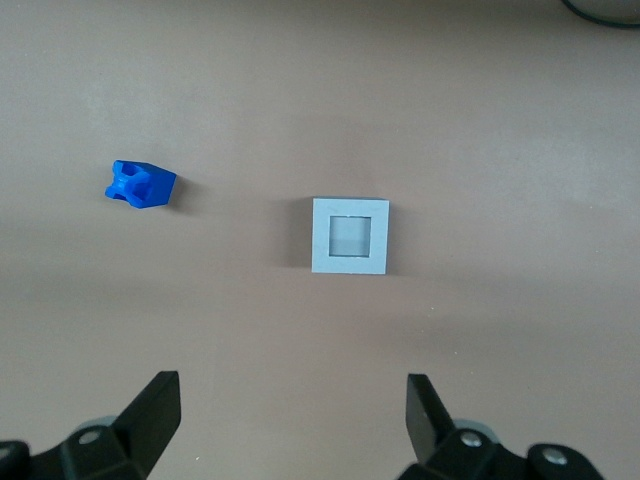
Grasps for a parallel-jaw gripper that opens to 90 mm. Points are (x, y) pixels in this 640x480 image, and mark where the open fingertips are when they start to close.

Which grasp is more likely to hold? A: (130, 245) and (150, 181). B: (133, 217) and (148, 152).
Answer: B

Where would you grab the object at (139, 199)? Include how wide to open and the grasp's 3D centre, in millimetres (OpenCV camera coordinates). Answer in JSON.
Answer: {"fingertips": [[117, 213], [151, 152]], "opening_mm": 88, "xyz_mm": [-232, -70, 468]}

